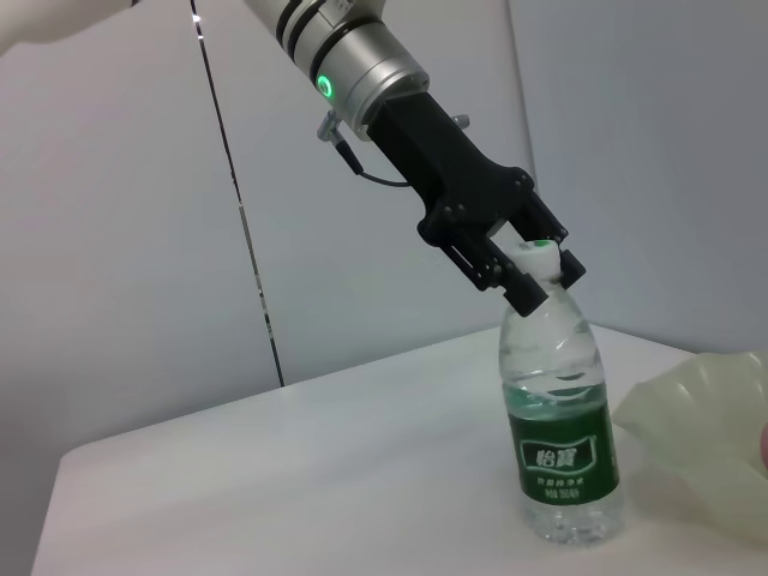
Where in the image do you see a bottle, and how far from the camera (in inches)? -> x=559, y=408, 16.4 in
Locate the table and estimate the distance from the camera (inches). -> x=300, y=479, 23.3 in
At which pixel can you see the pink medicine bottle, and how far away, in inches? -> This image doesn't seem to have a pink medicine bottle in it.
